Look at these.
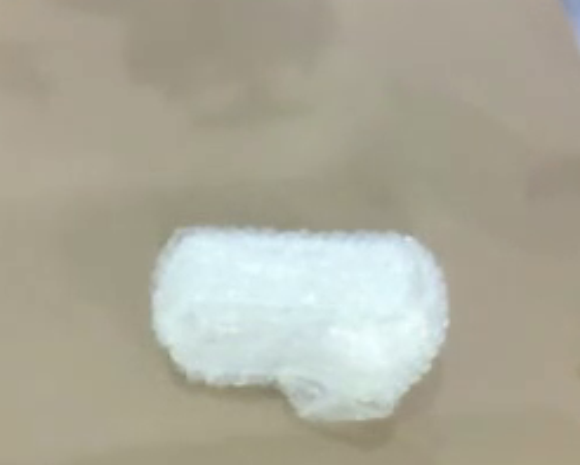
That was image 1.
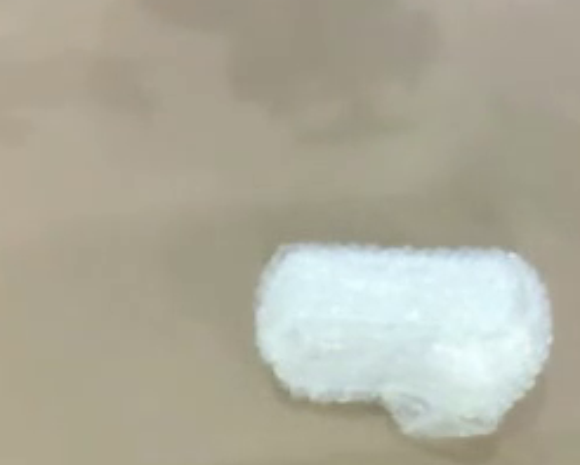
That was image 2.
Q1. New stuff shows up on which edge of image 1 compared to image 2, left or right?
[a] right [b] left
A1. a

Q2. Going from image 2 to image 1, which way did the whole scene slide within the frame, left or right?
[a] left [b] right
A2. a

